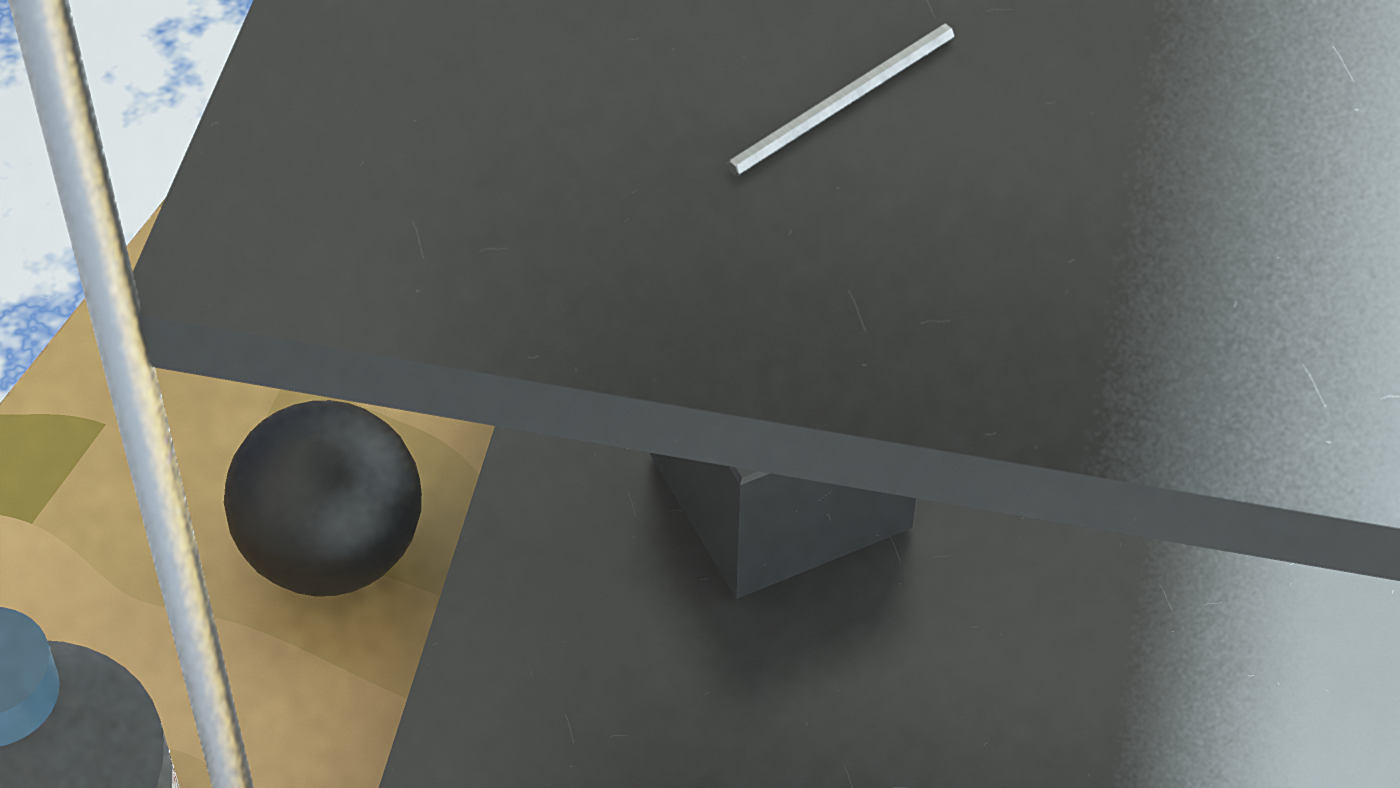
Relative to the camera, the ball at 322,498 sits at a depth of 0.77 metres.
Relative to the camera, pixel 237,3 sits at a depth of 2.04 metres.
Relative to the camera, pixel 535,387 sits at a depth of 0.47 metres.
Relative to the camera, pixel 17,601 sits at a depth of 0.81 metres.
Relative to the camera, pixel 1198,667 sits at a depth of 0.78 metres.
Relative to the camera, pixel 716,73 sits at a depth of 0.51 metres.
